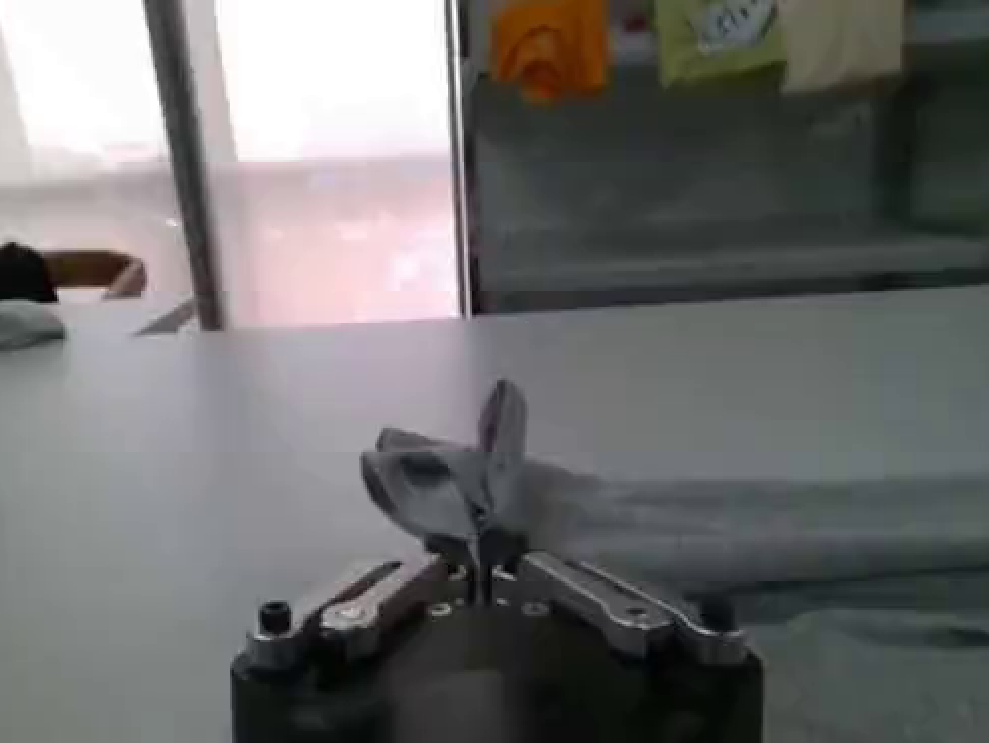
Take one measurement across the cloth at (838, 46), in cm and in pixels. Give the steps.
Real span ≈ 18.5 cm
Endpoints: (786, 46), (901, 46)
Apparent span = 901 - 786 = 115 px
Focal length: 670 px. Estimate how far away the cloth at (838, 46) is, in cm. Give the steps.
Depth = focal length * real span / apparent span = 670 * 18.5 / 115 = 107.8 cm
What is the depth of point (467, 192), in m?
1.017
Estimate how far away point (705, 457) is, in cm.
33.9
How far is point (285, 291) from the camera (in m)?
1.795
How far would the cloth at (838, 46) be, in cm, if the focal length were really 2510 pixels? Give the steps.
Depth = focal length * real span / apparent span = 2510 * 18.5 / 115 = 403.8 cm
